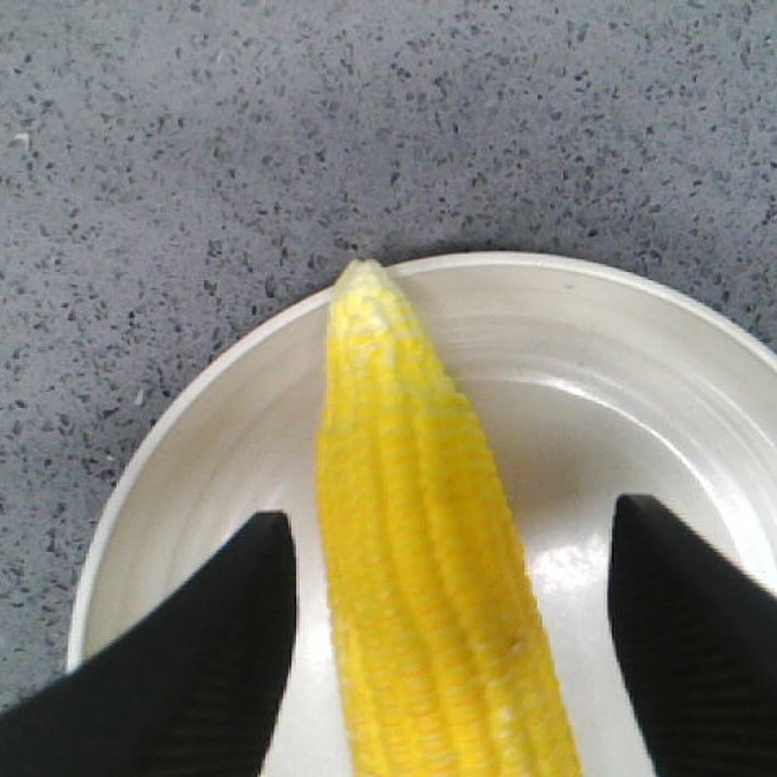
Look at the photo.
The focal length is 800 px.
Which half of the picture (right or left) would you mask so that the plate at column 609, row 387 stays visible? left
If each half of the frame held a separate inventory, which half's inventory, left or right, would contain the plate at column 609, row 387? right
